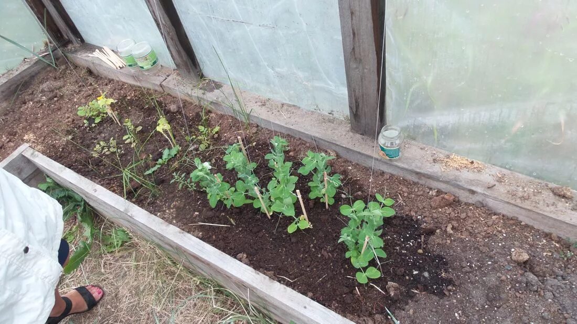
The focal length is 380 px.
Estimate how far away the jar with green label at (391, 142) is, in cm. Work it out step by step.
Edges: (390, 125), (390, 159)
Physical size ≈ 15.8 cm
Size in the image = 159 - 125 = 34 px
Depth = focal length × physical size / size in the image = 380 × 15.8 / 34 = 176.6 cm
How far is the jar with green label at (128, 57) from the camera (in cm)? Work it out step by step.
Edges: (126, 38), (132, 71)
Physical size ≈ 23.4 cm
Size in the image = √((132 - 126)² + (71 - 38)²) = 34 px
Depth = focal length × physical size / size in the image = 380 × 23.4 / 34 = 261.5 cm
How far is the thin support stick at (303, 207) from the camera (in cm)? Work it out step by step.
Edges: (297, 189), (309, 225)
Physical size ≈ 16.2 cm
Size in the image = √((309 - 297)² + (225 - 189)²) = 38 px
Depth = focal length × physical size / size in the image = 380 × 16.2 / 38 = 162.0 cm
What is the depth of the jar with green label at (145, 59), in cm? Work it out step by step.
Edges: (137, 42), (154, 72)
Physical size ≈ 23.8 cm
Size in the image = √((154 - 137)² + (72 - 42)²) = 34 px
Depth = focal length × physical size / size in the image = 380 × 23.8 / 34 = 266.0 cm
